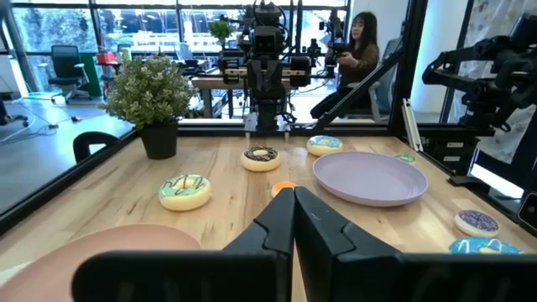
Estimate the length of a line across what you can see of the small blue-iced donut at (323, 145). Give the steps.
Actual size ≈ 8.0 cm
Edge pixels: (306, 145), (341, 145)
Size in the image = 341 - 306 = 35 px
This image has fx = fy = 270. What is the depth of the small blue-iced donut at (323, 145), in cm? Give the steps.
Depth = focal length * actual size / size in the image = 270 * 8.0 / 35 = 61.7 cm
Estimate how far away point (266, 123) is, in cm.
74.8
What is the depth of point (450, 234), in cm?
36.8
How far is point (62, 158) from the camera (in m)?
2.589
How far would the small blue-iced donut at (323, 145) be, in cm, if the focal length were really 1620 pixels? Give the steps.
Depth = focal length * actual size / size in the image = 1620 * 8.0 / 35 = 370.3 cm
